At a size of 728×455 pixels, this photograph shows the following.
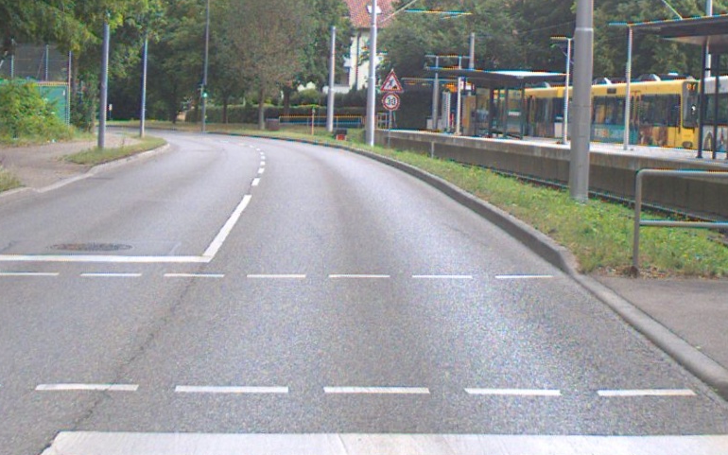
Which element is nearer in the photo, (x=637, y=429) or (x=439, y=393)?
(x=637, y=429)

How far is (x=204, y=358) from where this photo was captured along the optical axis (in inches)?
366

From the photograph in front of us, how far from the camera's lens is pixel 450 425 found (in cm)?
749

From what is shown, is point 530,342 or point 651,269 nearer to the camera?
point 530,342

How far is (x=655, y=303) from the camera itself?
1169cm

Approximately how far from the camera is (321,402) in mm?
8071

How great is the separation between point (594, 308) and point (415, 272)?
2.67 metres

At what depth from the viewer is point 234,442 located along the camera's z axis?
7145 millimetres

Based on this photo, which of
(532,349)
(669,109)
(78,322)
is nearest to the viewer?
(532,349)

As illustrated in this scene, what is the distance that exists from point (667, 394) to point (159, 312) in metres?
4.36

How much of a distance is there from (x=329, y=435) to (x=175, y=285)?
593cm

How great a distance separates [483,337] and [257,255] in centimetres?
547

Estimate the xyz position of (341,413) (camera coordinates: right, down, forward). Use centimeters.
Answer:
(-11, 88, 777)

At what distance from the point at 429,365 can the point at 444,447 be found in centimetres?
217

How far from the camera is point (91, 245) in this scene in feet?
53.5

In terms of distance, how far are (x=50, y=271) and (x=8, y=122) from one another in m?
32.0

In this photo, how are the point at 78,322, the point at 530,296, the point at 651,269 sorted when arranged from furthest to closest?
the point at 651,269
the point at 530,296
the point at 78,322

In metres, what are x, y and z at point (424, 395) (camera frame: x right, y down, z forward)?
(0.33, 0.86, 8.29)

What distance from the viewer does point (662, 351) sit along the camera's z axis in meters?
9.75

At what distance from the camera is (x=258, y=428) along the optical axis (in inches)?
291

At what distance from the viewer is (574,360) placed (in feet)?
31.0

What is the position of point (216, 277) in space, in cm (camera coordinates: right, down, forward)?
(-128, 41, 1345)

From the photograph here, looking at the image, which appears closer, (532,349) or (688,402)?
(688,402)
